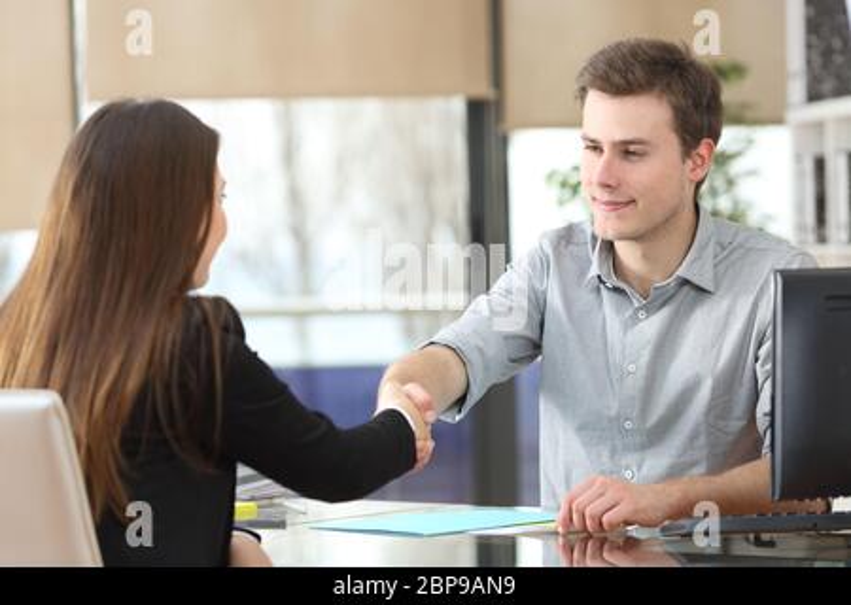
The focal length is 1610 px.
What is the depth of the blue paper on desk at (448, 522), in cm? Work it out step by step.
Edge pixels: (316, 528), (554, 513)
Actual size ~ 39.0 cm
Size in pixels = sqrt((554 - 316)**2 + (528 - 513)**2) = 238 px
Depth = focal length * actual size / size in pixels = 1610 * 39.0 / 238 = 263.8 cm
